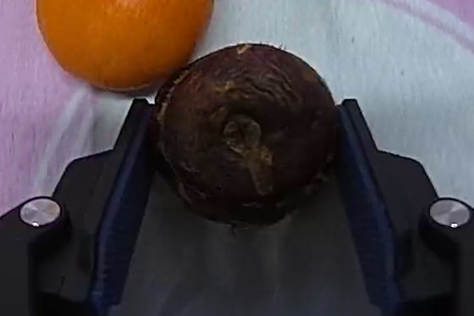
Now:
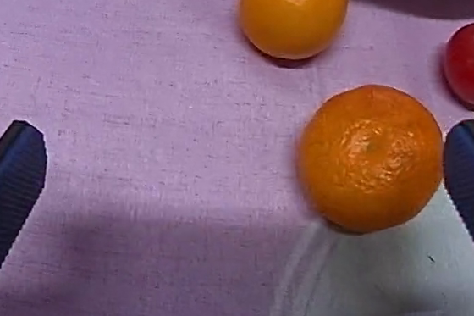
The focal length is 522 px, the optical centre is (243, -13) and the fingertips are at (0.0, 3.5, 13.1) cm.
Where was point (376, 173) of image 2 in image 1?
[100, 3]
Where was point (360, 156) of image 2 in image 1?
out of view
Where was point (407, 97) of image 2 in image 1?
out of view
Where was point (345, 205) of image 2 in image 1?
[75, 47]
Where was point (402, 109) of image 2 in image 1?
out of view
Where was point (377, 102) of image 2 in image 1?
out of view
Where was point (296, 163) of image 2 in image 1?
[39, 13]
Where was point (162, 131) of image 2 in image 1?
out of view
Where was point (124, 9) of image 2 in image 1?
out of view
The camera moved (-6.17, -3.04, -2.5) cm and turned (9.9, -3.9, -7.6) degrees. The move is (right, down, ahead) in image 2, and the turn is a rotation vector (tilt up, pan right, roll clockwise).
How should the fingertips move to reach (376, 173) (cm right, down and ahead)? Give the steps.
Same point in image 1: (100, 3)
Lens distortion: significant, but it mostly cancels in the depth
Corrected for the turn = (100, 3) rotated by (-9.9, 3.9, 7.6) degrees = (129, 76)
Disparity in x = 129 - 376 = -247 px
Pixels from centre = 129 - 243 = -114 px
Depth = (focal length * move right - pixels from centre * move ahead) / disparity = (522 * (-6.17) - (-114) * (-2.5)) / (-247) = (-3220.74 - 285) / (-247) = -3505.74 / (-247) = 14.2 cm
Right of the camera: about 3.9 cm
Down from the camera: about 5.4 cm
From the fingertips = (right, down, depth) - fingertips = (3.9, 5.4, 14.2) - (0.0, 3.5, 13.1) = (3.9, 1.9, 1.1) cm
Would closing now pinch that exact spot? no
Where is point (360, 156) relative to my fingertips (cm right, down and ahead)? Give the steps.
Same point in image 1: out of view, so can't triangulate
Depth: about 13.8 cm
Right of the camera: about 3.3 cm
Down from the camera: about 4.7 cm
From the fingertips = (right, down, depth) - fingertips = (3.3, 4.7, 13.8) - (0.0, 3.5, 13.1) = (3.3, 1.2, 0.7) cm
Would closing now pinch that exact spot? maybe
